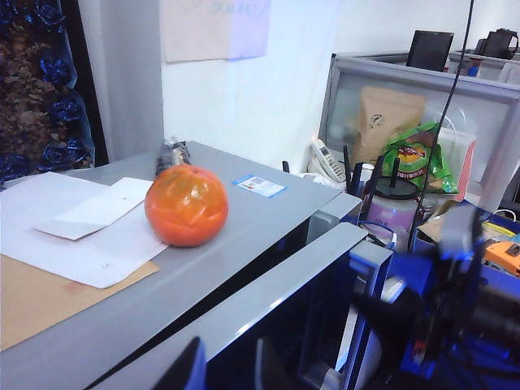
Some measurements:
(1) Planning a pinch grasp: is the small round bright orange fruit narrower than the 33 millimeters finger gap? Write 1 for yes and 0 for no.
Solution: 0
(2) What's the depth of the small round bright orange fruit in this frame, in mm?
Solution: 315
(3) When you look at this picture and think about how far things are from the camera, which would you say is nearer, the brown envelope at (41, 298) or the white paper sheet at (98, 260)?
Solution: brown envelope
(4) How much distance lies between the small round bright orange fruit at (187, 199) and the brown envelope at (41, 298), point to point, in mm?
Solution: 129
